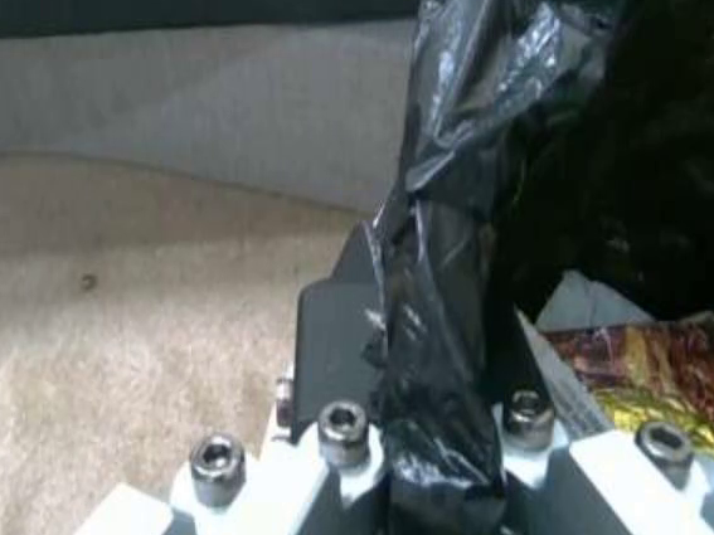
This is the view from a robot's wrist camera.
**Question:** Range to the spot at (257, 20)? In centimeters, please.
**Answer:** 50.5

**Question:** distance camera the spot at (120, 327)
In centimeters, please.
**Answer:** 56.2

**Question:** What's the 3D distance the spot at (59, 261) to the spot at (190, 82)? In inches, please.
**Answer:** 7.7

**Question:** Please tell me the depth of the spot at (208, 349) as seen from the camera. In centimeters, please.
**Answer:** 55.0

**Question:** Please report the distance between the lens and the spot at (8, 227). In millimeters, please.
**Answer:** 636

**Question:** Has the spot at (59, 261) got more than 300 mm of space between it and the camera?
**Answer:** Yes

